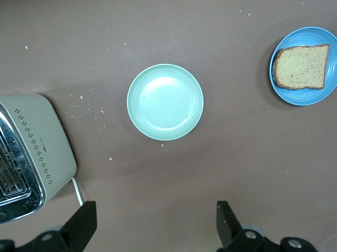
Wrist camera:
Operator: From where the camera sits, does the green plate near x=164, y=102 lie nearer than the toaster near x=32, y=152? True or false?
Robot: False
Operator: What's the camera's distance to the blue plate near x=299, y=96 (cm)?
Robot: Around 55.4 cm
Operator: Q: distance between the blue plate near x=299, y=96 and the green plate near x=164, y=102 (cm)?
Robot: Around 36.8 cm
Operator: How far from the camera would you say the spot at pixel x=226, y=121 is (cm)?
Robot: Around 56.9 cm
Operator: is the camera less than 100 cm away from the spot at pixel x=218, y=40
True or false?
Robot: True
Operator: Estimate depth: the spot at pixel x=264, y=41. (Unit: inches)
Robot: Around 20.9 in
